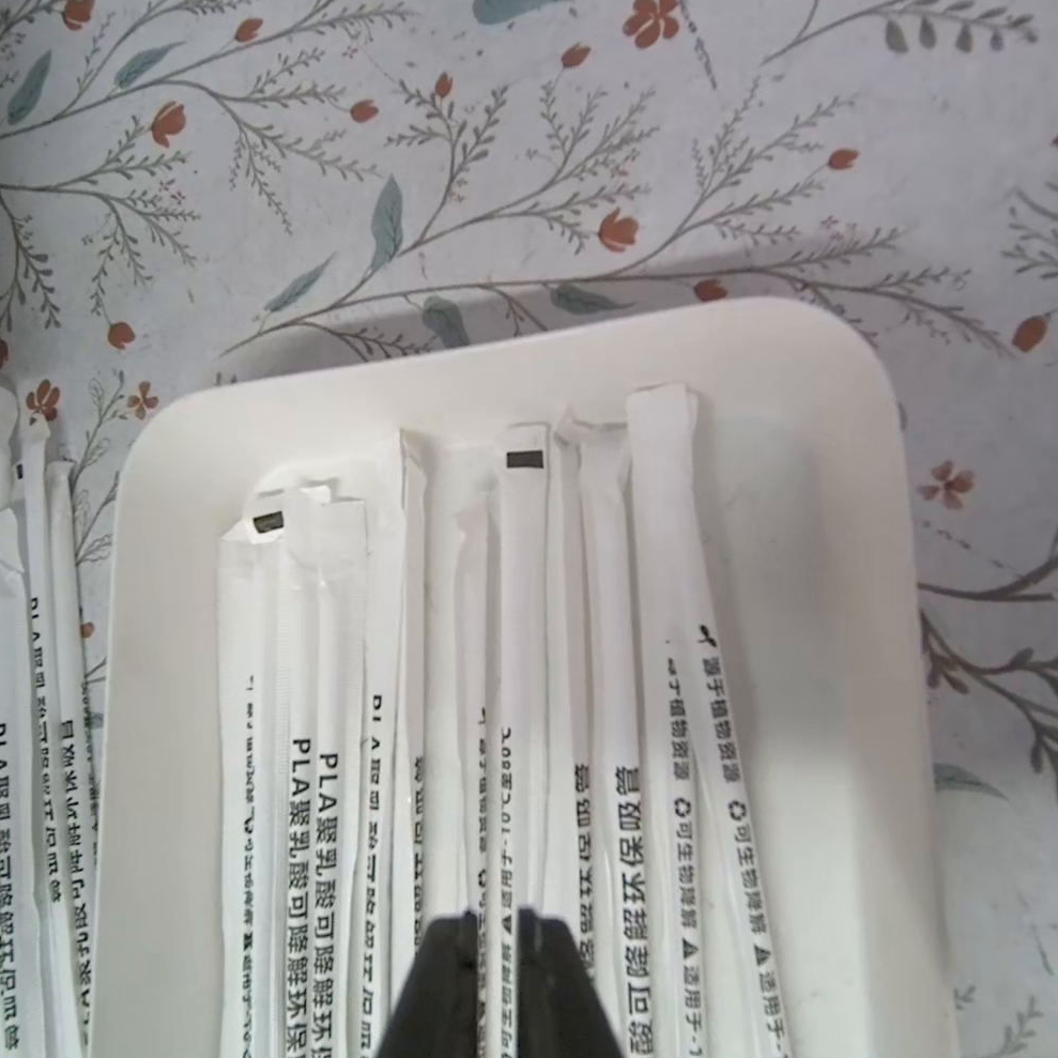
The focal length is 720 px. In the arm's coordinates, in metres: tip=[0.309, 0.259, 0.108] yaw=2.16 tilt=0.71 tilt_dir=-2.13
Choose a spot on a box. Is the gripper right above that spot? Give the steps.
Box: at (864, 593)
Spot straight below the gripper: (616, 841)
Offset right in the image ≈ 0.060 m
Offset up in the image ≈ 0.056 m
Image right, in the arm's axes = (cos(yaw), sin(yaw)) = (cos(2.16), sin(2.16)) = (-0.556, 0.831)
Image up, in the arm's axes = (-sin(yaw), cos(yaw)) = (-0.831, -0.556)
Move = offset right × image right + offset up × image up = 0.060 × (-0.556, 0.831) + 0.056 × (-0.831, -0.556) = (-0.080, 0.019) m
Goal = tip + move = (0.309, 0.259) + (-0.080, 0.019) = (0.229, 0.278) m
Distance to move = √((-0.080)² + 0.019²) = 0.082 m
Lined up (within 0.02 m)? 0.082 ≥ 0.02, so no
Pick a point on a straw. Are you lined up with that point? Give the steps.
Straw: at (522, 593)
Spot straight below the gripper: (616, 841)
Offset right in the image ≈ -0.024 m
Offset up in the image ≈ 0.058 m
Image right, in the arm's axes = (cos(yaw), sin(yaw)) = (cos(2.16), sin(2.16)) = (-0.556, 0.831)
Image up, in the arm's axes = (-sin(yaw), cos(yaw)) = (-0.831, -0.556)
Move = offset right × image right + offset up × image up = -0.024 × (-0.556, 0.831) + 0.058 × (-0.831, -0.556) = (-0.035, -0.052) m
Goal = tip + move = (0.309, 0.259) + (-0.035, -0.052) = (0.274, 0.207) m
Distance to move = √((-0.035)² + (-0.052)²) = 0.063 m
Lined up (within 0.02 m)? 0.063 ≥ 0.02, so no
